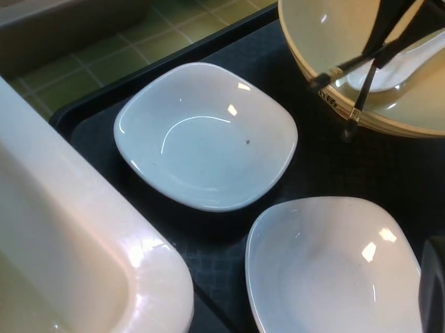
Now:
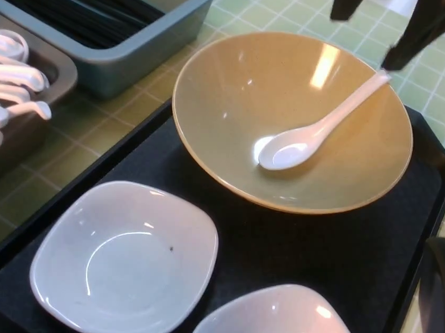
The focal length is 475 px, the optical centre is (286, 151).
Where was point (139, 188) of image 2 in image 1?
[230, 76]
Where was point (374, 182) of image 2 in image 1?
out of view
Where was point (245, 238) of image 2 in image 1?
[321, 152]
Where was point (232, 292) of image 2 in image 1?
[299, 197]
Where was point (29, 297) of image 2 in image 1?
[107, 148]
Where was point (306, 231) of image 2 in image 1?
[382, 160]
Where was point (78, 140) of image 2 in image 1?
[175, 26]
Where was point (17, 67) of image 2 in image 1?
out of view
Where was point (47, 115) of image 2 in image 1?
out of view
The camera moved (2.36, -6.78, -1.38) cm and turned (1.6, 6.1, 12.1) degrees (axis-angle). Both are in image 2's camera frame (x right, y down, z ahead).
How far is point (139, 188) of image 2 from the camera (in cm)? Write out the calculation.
Match in image 1: (230, 76)
Lens distortion: small
Corrected for the turn = (230, 76) rotated by (-1.6, -6.1, -12.1) degrees = (165, 107)
Parallax in y = 107 - 188 = -81 px
Pixels from centre = 107 - 151 = -44 px
Depth = (focal length · move down - pixels from centre · move ahead) / parallax = (475 · (-6.78) - (-44) · (-1.38)) / (-81) = (-3220.5 - 60.72) / (-81) = -3281.22 / (-81) = 40.5 cm
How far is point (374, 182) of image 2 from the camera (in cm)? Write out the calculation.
Match in image 1: out of view, so can't triangulate
Depth ≈ 42.0 cm
